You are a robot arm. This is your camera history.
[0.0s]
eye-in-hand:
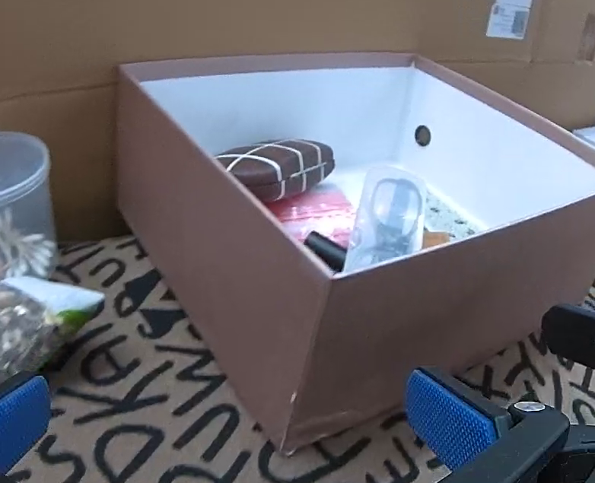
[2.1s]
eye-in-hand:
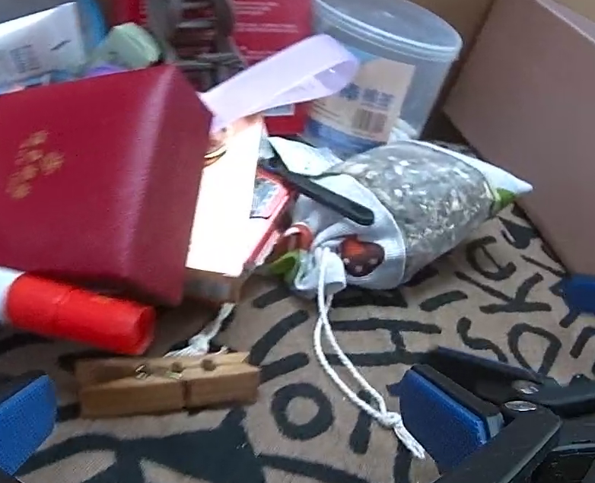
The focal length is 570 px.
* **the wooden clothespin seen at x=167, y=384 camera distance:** 0.17 meters
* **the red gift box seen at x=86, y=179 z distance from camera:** 0.16 meters
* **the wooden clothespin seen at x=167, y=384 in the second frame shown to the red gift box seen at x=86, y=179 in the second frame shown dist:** 0.07 meters
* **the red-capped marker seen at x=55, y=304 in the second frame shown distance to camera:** 0.14 meters
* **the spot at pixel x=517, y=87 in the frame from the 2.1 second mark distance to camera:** 0.36 meters
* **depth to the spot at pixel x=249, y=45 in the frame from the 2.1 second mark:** 0.28 meters
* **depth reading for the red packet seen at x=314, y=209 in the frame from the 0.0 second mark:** 0.42 meters
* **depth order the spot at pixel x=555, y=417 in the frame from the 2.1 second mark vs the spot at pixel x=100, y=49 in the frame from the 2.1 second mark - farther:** The spot at pixel x=100, y=49 in the frame from the 2.1 second mark
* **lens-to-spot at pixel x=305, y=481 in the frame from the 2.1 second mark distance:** 0.17 meters
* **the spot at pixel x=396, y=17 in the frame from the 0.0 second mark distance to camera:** 0.50 meters
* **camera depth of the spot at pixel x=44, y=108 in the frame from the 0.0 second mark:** 0.37 meters
